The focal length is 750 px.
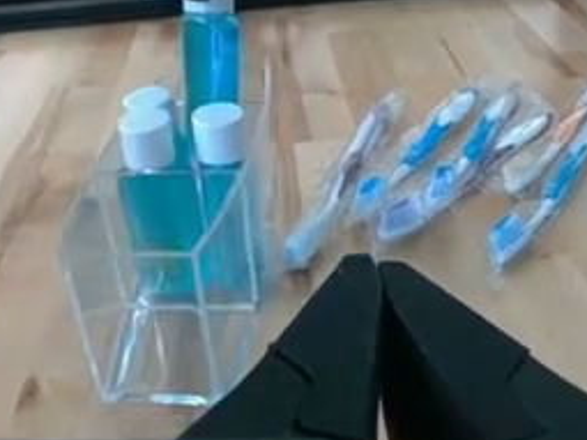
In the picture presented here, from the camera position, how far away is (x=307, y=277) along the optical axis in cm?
35.4

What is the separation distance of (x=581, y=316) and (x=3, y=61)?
0.480 metres

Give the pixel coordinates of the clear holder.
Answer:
(169, 279)

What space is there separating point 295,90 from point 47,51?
8.86 inches

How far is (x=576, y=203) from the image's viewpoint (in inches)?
15.15

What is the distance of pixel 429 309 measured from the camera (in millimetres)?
88

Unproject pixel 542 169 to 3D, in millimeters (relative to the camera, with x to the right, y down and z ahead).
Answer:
(137, -28, 408)

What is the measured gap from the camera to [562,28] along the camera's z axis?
57.9 centimetres

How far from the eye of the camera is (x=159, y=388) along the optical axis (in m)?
0.304

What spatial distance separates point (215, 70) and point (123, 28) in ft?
1.158

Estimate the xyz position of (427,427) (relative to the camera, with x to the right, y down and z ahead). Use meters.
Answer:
(0.014, 0.021, 0.079)

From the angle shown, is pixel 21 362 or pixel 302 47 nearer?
pixel 21 362

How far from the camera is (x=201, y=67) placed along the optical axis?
32.0cm

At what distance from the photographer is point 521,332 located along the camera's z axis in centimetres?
31.4

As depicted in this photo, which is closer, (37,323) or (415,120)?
(37,323)

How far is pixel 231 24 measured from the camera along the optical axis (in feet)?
1.039

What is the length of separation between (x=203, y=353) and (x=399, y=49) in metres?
0.330
